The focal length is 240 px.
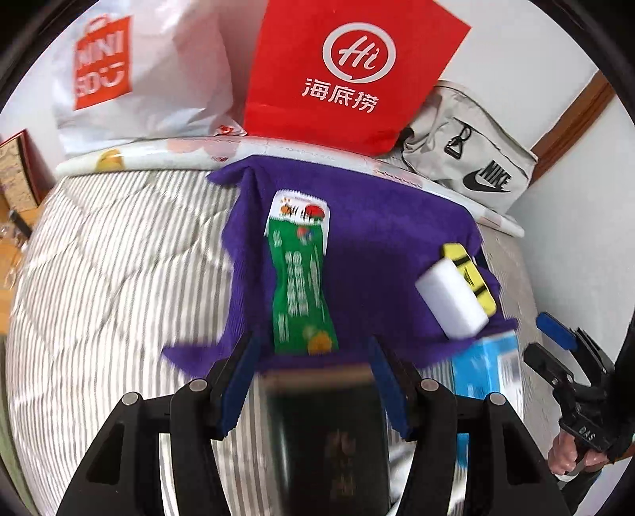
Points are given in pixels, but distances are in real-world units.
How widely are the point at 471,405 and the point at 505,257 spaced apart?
483 mm

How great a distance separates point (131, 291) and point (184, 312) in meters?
0.058

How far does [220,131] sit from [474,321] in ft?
1.184

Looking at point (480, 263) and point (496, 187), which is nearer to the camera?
point (480, 263)

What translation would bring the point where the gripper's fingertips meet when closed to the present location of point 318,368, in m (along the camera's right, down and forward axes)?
(0.003, 0.022, 0.010)

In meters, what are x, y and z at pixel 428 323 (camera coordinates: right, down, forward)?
(0.127, 0.053, 0.245)

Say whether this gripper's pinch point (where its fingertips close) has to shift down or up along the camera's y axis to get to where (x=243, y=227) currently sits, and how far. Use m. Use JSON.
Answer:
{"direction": "up", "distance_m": 0.074}

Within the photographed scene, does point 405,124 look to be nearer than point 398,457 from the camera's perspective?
No

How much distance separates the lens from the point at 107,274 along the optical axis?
17.0 centimetres

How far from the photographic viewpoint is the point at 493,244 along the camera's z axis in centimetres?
39.1

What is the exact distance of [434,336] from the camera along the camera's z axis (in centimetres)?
23.5

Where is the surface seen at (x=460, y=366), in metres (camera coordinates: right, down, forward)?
(0.167, 0.103, 0.226)

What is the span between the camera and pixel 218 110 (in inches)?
9.15

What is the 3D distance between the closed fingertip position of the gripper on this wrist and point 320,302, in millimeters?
81

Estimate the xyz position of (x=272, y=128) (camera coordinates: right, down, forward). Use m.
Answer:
(-0.055, -0.199, 0.283)

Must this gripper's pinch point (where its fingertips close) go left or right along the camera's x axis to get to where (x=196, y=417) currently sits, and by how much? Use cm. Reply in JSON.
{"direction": "left", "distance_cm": 3.5}

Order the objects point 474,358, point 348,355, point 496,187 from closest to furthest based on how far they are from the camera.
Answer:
point 348,355, point 474,358, point 496,187

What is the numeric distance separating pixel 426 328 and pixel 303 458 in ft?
0.622

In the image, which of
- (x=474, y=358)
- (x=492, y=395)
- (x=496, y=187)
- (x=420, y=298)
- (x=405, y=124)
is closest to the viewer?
(x=492, y=395)

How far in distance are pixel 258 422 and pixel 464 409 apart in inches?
6.23

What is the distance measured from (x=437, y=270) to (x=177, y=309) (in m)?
0.241

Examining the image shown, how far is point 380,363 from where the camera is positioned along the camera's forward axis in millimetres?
95

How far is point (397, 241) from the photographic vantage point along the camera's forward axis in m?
0.284

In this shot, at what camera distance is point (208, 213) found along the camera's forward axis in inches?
8.94

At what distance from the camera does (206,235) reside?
0.217 metres

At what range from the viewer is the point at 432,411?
0.060 m
